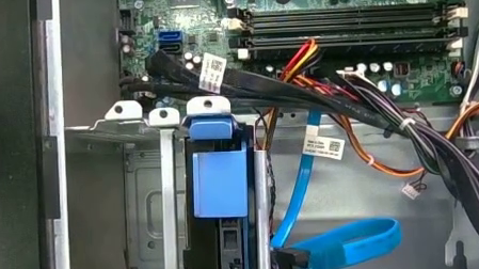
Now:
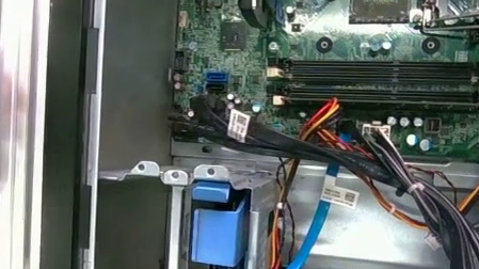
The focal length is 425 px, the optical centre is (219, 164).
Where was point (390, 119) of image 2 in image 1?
[360, 65]
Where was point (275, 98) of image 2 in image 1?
[240, 52]
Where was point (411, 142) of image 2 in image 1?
[382, 88]
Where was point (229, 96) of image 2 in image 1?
[187, 56]
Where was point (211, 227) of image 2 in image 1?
[215, 172]
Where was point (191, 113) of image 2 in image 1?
[144, 79]
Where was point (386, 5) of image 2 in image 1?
out of view
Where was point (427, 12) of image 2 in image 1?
out of view
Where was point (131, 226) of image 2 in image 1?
[93, 207]
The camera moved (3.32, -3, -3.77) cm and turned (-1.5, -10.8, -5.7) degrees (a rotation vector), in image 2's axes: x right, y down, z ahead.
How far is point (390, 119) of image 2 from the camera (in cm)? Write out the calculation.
In image 1: (360, 65)
Lens distortion: small
Corrected for the turn = (360, 65) rotated by (1.5, 10.8, 5.7) degrees = (468, 64)
Shift in x = 468 - 390 = 78 px
Pixels from centre = 468 - 219 = 249 px
Depth = (focal length * move right - pixels from centre * move ahead) / shift = (425 * 3.32 - 249 * (-3.77)) / 78 = (1411 - (-938.73)) / 78 = 2349.73 / 78 = 30.1 cm
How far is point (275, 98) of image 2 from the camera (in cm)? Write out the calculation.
In image 1: (240, 52)
Lens distortion: small
Corrected for the turn = (240, 52) rotated by (1.5, 10.8, 5.7) degrees = (335, 43)
Shift in x = 335 - 275 = 60 px
Pixels from centre = 335 - 219 = 116 px
Depth = (focal length * move right - pixels from centre * move ahead) / shift = (425 * 3.32 - 116 * (-3.77)) / 60 = (1411 - (-437.32)) / 60 = 1848.32 / 60 = 30.8 cm
